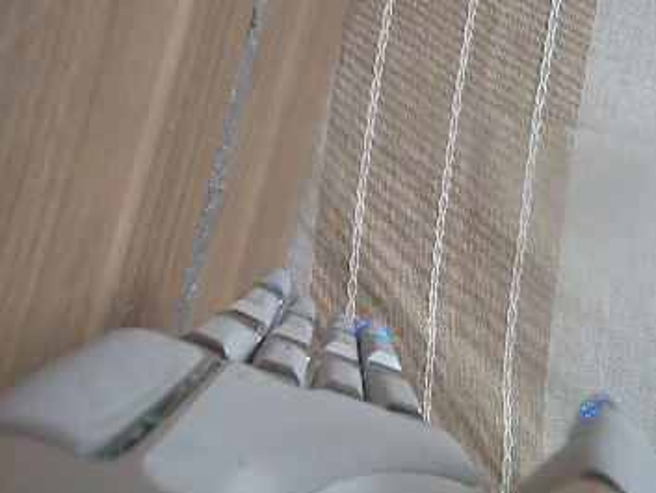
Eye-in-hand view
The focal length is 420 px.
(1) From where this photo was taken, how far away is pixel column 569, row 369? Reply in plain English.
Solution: Seen from the camera, pixel column 569, row 369 lies at a depth of 46.8 centimeters.
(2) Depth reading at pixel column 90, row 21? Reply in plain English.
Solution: Seen from the camera, pixel column 90, row 21 lies at a depth of 15.0 centimeters.
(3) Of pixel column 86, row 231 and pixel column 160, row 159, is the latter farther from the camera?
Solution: yes
